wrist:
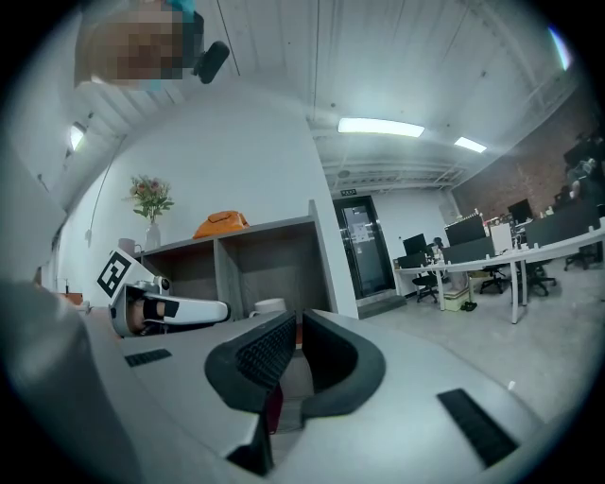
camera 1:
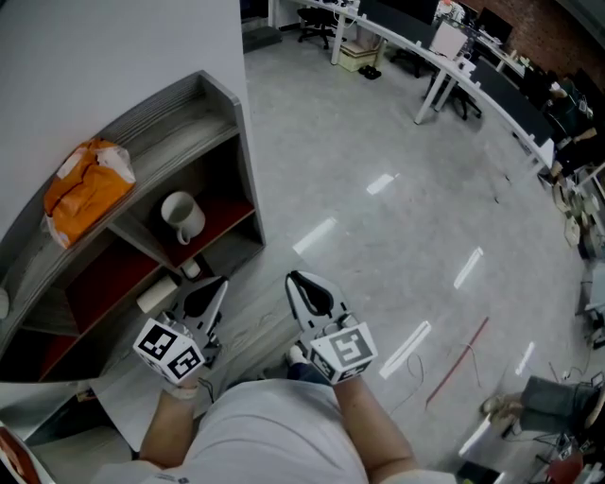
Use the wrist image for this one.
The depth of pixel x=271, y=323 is 0.1 metres.
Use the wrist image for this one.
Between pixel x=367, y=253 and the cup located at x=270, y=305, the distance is 3.2 metres.
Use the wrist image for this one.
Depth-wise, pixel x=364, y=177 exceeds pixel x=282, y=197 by 2.3 metres.
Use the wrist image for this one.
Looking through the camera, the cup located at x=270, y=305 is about 0.3 metres away.
